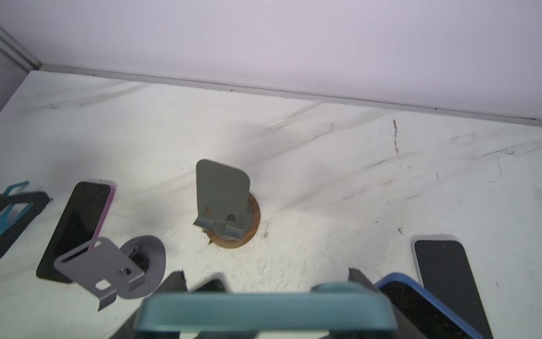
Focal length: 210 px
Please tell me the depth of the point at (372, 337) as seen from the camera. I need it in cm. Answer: 6.6 cm
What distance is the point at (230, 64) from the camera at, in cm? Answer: 42.6 cm
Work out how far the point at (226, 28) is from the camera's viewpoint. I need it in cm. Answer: 35.8 cm
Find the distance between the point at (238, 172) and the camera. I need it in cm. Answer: 23.3 cm
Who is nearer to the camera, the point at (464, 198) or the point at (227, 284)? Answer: the point at (227, 284)
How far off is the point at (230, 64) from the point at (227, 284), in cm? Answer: 38.0 cm
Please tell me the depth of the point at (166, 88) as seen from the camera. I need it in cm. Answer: 45.0 cm
